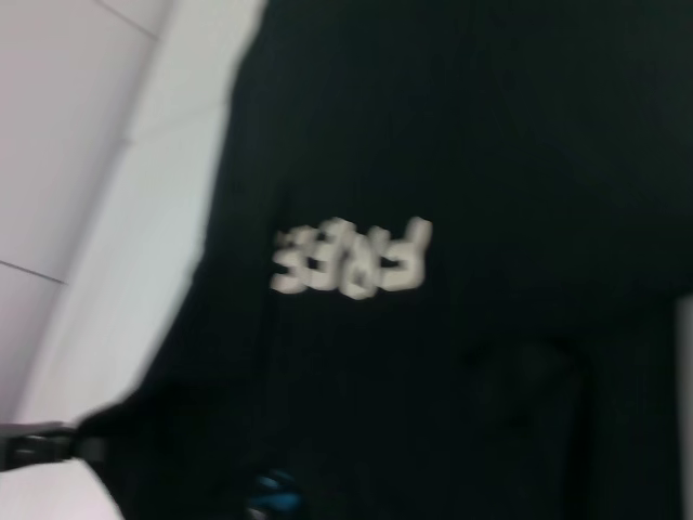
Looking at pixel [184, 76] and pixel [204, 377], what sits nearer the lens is pixel [204, 377].
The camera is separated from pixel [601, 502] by 27.4 centimeters.
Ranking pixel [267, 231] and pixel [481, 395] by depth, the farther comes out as pixel [267, 231].
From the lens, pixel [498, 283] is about 35.6 centimeters away.
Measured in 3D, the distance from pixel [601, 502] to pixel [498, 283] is 12.2 centimeters.
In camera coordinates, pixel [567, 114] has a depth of 36.5 centimeters.
